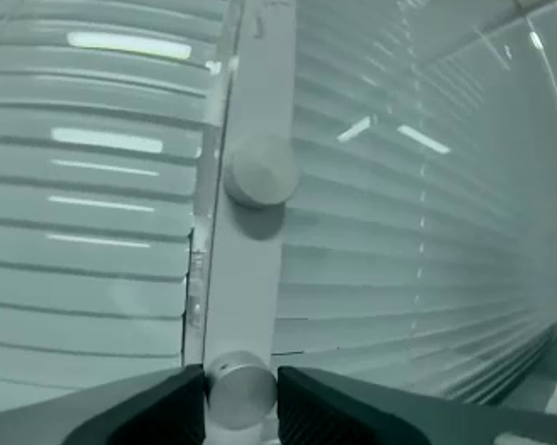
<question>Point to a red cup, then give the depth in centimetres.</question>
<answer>no red cup visible</answer>
